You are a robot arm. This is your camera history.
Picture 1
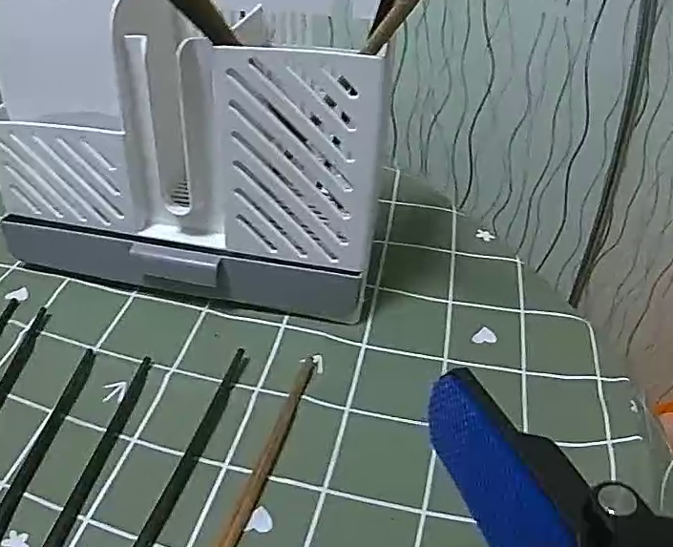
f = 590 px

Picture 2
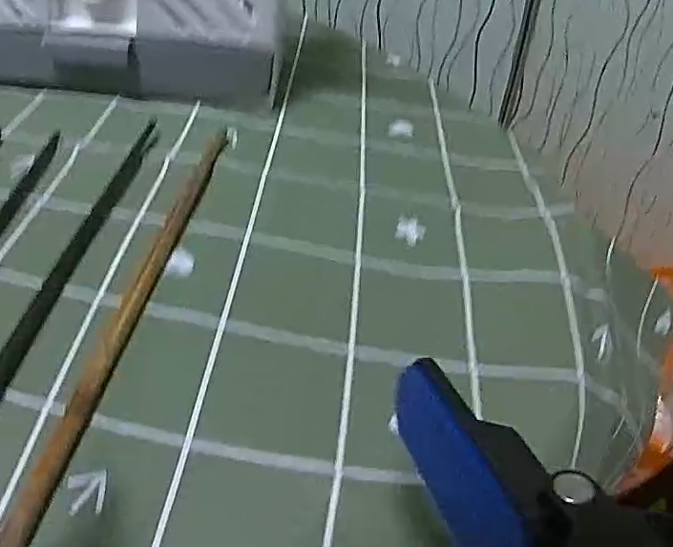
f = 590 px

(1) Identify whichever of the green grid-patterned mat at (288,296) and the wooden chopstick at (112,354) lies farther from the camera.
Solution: the green grid-patterned mat
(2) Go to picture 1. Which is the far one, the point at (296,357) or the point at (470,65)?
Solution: the point at (470,65)
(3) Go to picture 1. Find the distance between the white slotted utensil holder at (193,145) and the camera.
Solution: around 291 mm
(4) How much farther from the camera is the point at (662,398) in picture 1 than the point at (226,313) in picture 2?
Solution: 454 mm
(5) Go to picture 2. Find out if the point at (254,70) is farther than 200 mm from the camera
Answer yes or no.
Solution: yes
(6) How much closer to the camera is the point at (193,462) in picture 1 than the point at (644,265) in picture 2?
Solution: 420 mm
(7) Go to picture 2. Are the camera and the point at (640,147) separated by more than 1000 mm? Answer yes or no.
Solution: no
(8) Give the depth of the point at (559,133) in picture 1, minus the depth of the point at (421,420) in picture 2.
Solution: 461 mm
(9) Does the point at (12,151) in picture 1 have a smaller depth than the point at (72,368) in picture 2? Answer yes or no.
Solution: no
